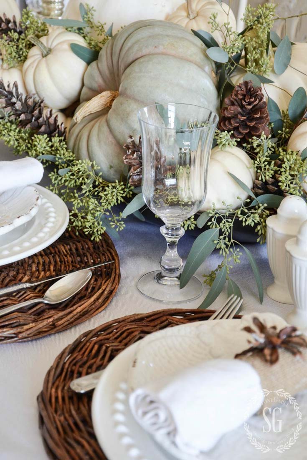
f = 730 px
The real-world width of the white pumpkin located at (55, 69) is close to 11 cm.
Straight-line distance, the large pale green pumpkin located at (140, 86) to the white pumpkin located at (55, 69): 17 cm.
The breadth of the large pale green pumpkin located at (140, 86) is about 19 cm.
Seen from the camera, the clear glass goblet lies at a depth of 68 cm.
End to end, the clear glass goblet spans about 18 cm.
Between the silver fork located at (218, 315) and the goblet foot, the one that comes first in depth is the silver fork.
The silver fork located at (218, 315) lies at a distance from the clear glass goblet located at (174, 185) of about 14 cm.
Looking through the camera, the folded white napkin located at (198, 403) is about 46 cm away.
